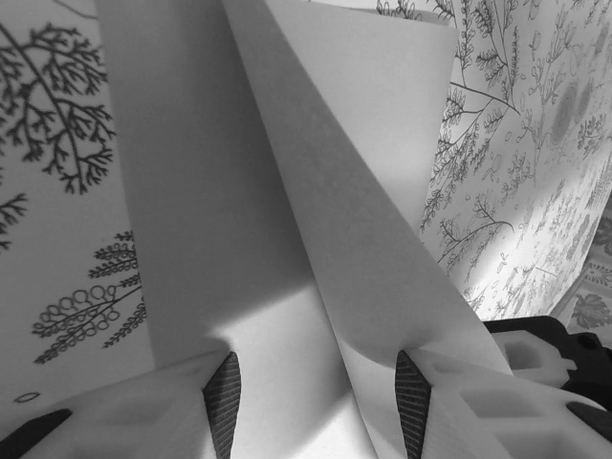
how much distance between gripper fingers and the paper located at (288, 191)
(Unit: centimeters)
4.4 cm.
